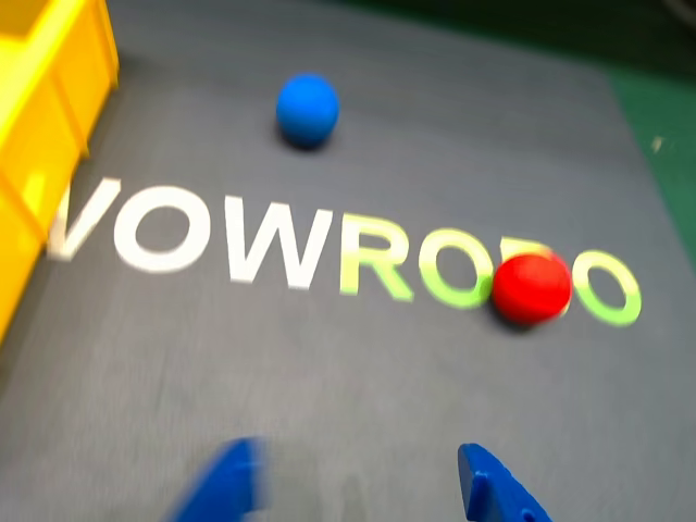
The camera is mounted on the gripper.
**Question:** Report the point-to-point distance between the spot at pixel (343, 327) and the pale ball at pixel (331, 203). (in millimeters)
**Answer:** I can't find the pale ball in this picture.

**Question:** The spot at pixel (484, 326) or the yellow bin: which one is farther away from the camera?
**Answer:** For the spot at pixel (484, 326) versus the yellow bin, the deeper object is the spot at pixel (484, 326).

**Question:** Find the depth of the blue ball. (in millimeters)
**Answer:** In this image, the depth of the blue ball is roughly 183 millimeters.

